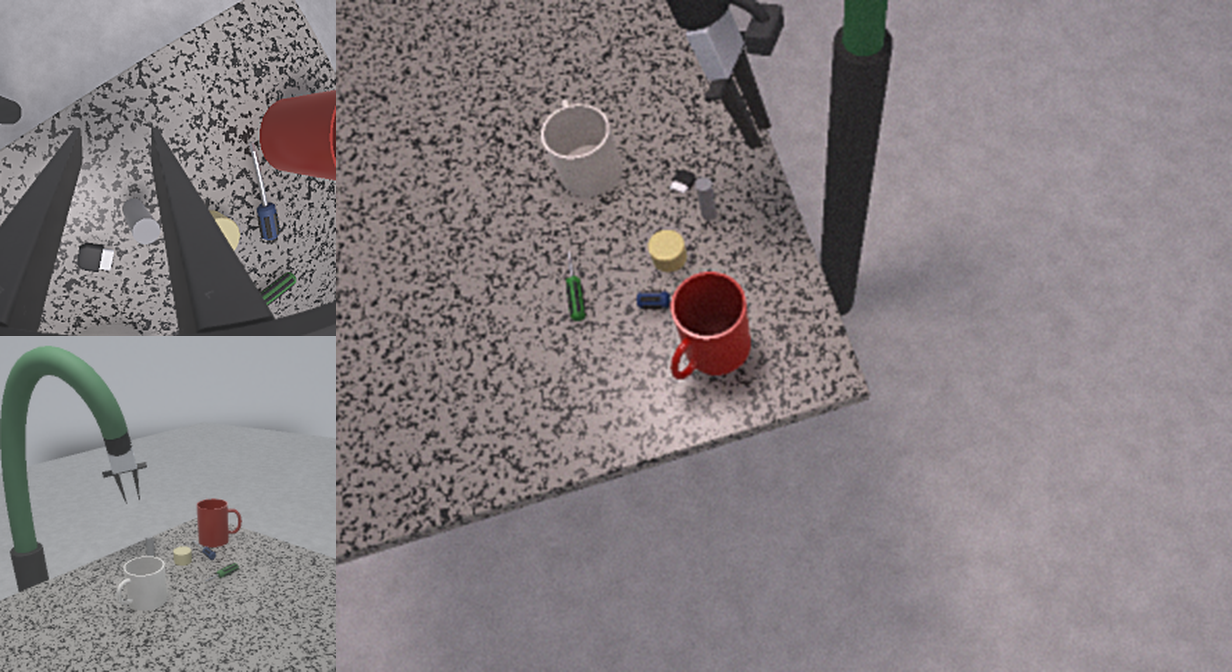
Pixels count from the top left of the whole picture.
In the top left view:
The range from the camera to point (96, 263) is 28.2 centimeters.
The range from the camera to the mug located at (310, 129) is 24.1 centimeters.
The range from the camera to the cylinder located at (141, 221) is 22.7 centimeters.
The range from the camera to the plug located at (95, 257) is 28.0 centimeters.
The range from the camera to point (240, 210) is 32.8 centimeters.
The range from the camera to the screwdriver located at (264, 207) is 31.6 centimeters.
